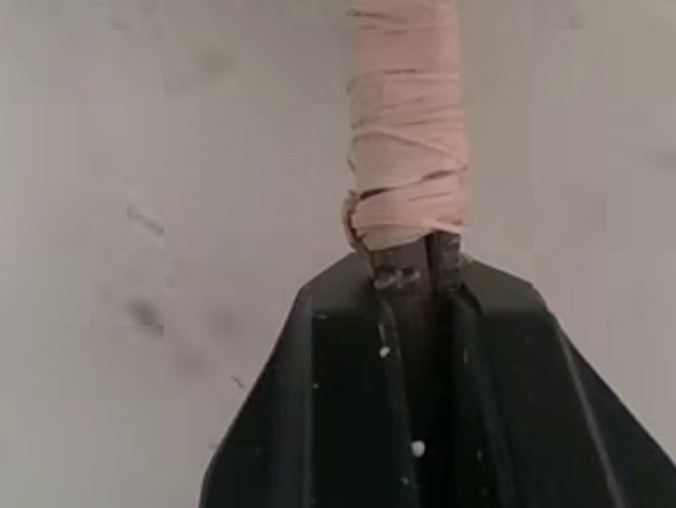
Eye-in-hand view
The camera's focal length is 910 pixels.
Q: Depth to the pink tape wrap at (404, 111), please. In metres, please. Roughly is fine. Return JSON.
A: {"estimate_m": 0.09}
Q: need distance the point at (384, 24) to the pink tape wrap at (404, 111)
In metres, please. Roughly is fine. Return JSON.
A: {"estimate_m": 0.01}
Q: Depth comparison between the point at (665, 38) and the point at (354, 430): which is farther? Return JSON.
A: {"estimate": "point at (665, 38)"}
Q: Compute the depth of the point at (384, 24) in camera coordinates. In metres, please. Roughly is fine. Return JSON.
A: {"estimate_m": 0.09}
